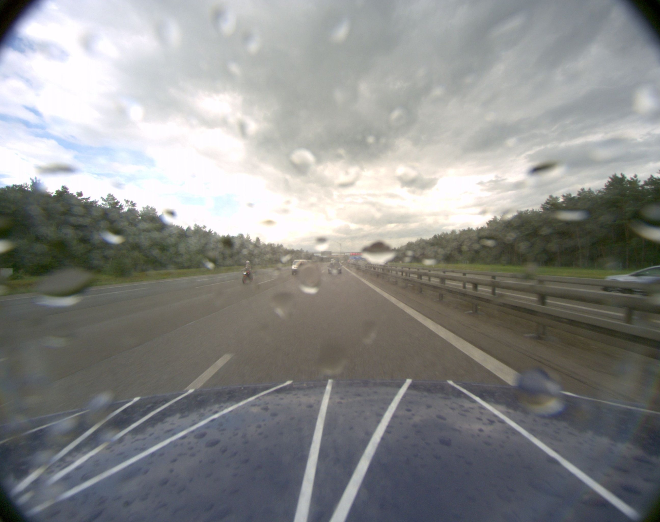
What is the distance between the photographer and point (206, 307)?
29.1 feet

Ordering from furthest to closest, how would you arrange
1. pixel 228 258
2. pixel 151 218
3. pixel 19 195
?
1. pixel 228 258
2. pixel 151 218
3. pixel 19 195

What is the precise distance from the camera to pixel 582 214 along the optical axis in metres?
43.8

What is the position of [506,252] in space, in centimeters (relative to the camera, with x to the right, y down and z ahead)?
(5281, -345, 6984)

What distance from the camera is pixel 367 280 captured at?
18385mm

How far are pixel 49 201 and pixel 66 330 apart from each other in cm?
4141

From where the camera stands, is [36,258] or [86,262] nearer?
[36,258]

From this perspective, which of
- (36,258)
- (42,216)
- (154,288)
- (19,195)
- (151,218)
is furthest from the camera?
(151,218)

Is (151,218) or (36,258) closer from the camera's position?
(36,258)

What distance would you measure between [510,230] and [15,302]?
83601 millimetres

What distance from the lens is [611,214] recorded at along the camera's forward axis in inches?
1639

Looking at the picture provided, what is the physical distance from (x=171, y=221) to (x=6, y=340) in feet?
193

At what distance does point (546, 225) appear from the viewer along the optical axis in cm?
4975

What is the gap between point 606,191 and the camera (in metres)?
38.3

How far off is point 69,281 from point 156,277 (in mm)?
6784

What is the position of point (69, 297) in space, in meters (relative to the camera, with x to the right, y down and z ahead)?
(-14.80, 1.92, 13.08)

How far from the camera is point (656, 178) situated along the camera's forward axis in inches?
1324

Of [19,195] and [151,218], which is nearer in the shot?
[19,195]

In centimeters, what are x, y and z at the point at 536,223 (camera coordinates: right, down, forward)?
(4615, -903, 5223)

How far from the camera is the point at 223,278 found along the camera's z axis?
2607cm

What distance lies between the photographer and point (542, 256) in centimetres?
6229

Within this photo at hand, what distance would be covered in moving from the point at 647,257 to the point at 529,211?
29.7 metres

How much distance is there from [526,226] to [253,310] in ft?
225
